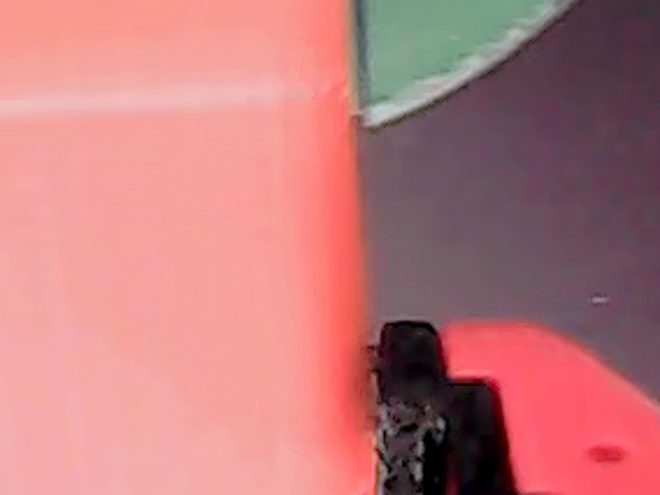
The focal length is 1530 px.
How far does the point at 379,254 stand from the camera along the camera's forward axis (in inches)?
5.95

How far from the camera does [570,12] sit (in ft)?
0.467

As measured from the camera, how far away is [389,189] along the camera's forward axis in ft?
0.488

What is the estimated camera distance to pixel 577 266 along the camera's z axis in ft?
0.495

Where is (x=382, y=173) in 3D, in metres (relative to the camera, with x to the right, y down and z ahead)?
(0.005, -0.007, 0.148)

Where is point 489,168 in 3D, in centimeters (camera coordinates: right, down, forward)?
(1.5, -0.8, 14.8)

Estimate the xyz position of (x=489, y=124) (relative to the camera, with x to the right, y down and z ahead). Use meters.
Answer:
(0.015, -0.012, 0.146)

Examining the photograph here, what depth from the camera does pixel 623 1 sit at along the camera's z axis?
141mm

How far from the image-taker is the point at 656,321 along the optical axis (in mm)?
153

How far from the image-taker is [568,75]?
144mm

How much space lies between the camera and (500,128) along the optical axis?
0.146 metres

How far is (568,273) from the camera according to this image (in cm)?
15.1
